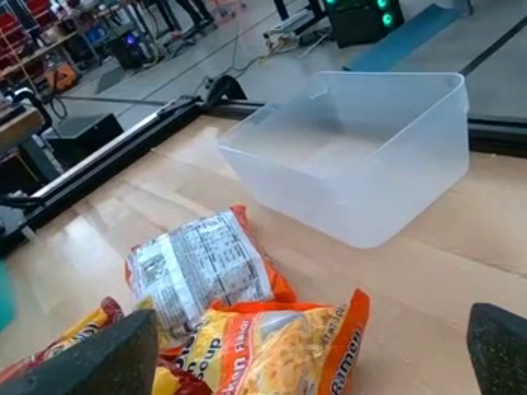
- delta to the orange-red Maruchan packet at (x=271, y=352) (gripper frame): left by 1 cm / down by 7 cm / forward by 11 cm
